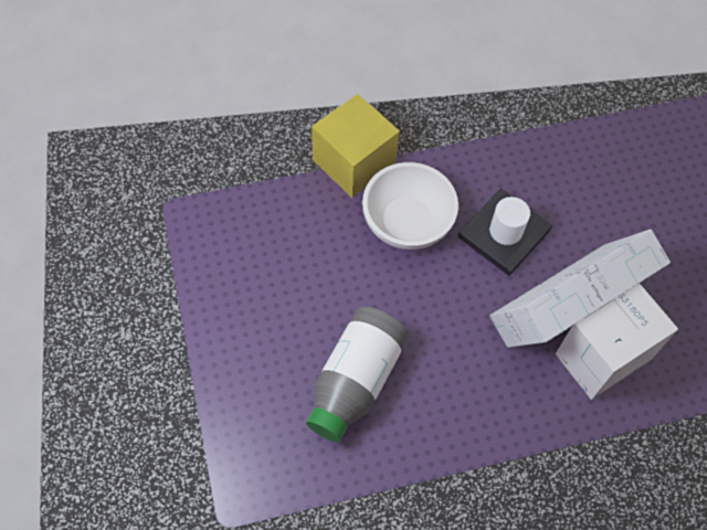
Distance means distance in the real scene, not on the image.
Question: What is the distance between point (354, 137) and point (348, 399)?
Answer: 23.5 cm

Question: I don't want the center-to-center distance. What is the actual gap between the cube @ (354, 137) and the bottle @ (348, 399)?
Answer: 12.3 cm

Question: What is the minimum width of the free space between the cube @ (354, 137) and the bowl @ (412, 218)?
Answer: 0.9 cm

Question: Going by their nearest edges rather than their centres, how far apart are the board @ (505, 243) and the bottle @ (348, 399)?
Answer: 11.1 cm

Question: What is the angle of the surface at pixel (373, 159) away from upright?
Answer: 0°

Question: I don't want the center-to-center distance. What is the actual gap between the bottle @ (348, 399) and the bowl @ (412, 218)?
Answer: 7.0 cm

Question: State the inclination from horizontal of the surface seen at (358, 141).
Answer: 0°

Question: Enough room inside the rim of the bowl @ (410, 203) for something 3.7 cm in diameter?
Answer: yep

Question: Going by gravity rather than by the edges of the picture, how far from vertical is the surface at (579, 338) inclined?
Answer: 1°

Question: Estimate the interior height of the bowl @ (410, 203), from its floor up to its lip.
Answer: 2.8 cm

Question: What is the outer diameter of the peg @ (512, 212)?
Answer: 2.9 cm

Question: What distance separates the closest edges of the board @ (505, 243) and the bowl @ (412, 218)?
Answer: 1.1 cm

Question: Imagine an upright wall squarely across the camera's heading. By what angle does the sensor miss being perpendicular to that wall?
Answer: 26°

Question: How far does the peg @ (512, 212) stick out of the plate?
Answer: 3.3 cm

